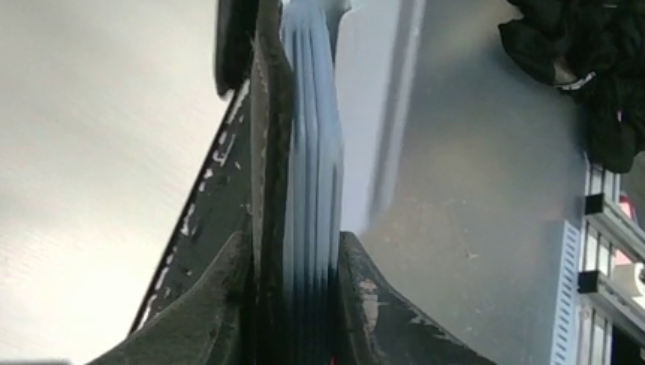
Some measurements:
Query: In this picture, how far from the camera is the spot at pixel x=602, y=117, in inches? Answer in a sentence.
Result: The depth of the spot at pixel x=602, y=117 is 35.0 inches.
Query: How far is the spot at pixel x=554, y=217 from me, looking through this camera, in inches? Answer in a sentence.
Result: The spot at pixel x=554, y=217 appears at a camera distance of 31.9 inches.
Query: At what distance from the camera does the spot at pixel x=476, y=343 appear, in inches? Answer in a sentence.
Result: From the lens, the spot at pixel x=476, y=343 is about 25.9 inches away.
